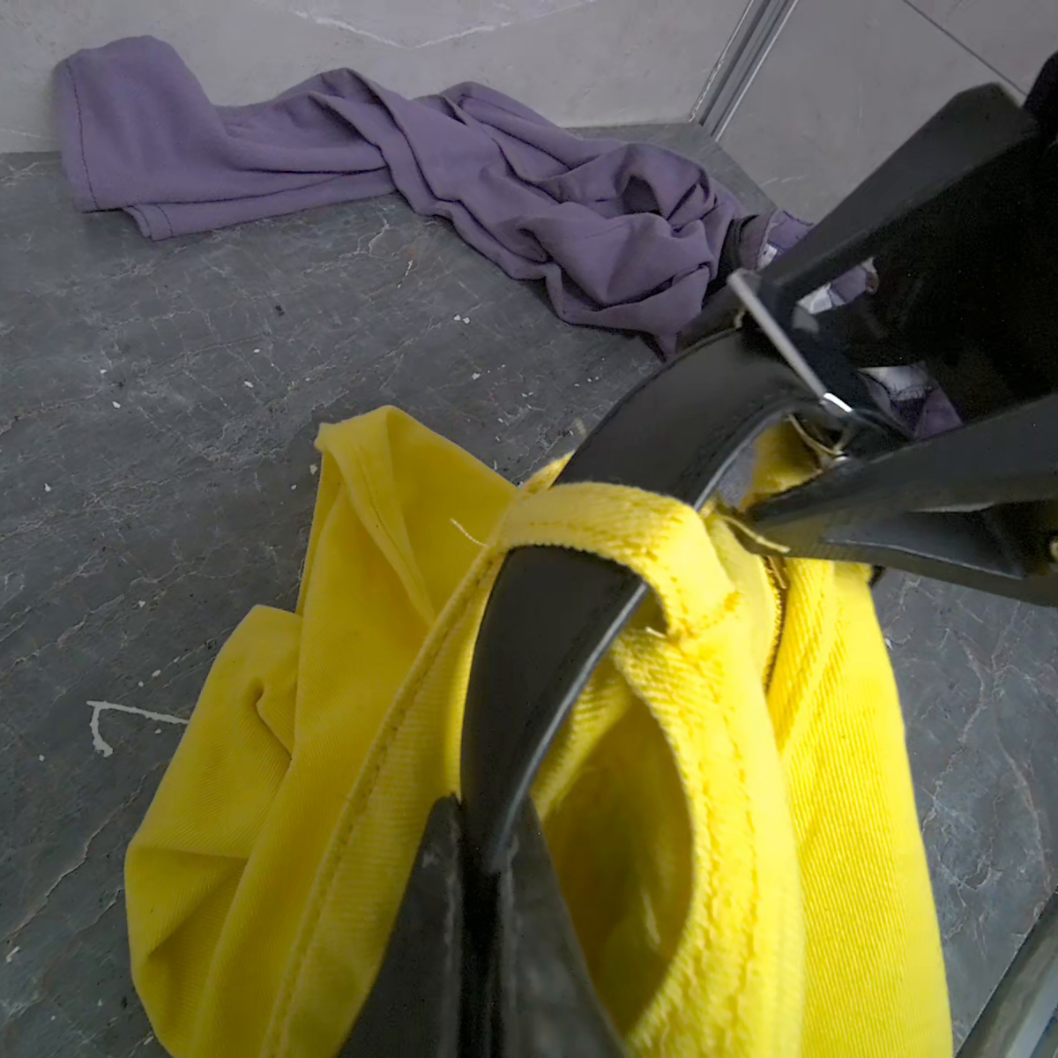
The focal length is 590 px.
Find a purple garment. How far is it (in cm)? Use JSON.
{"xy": [575, 218], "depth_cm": 47.8}
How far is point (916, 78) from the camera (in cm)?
59.5
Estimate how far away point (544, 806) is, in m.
0.094
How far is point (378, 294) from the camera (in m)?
0.437
